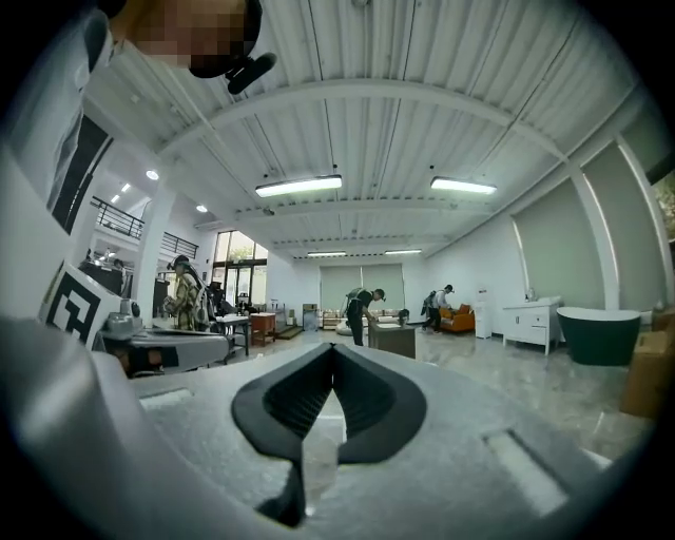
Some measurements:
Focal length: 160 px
Q1. The spot at 441,285 or the spot at 294,222: which one is farther away from the camera? Answer in JSON.
A1. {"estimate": "spot at 441,285"}

Q2. Of the two, the spot at 314,319 and the spot at 269,347, which one is farther back? Answer in JSON.
A2. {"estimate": "spot at 314,319"}

Q3. Kindly provide the distance between the spot at 294,222 and the spot at 239,175. Answer in feet. Answer in JSON.
A3. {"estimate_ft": 5.4}

Q4. Estimate the distance that separates the spot at 314,319 and the spot at 441,285. Answer in feet. Answer in JSON.
A4. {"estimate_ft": 14.9}

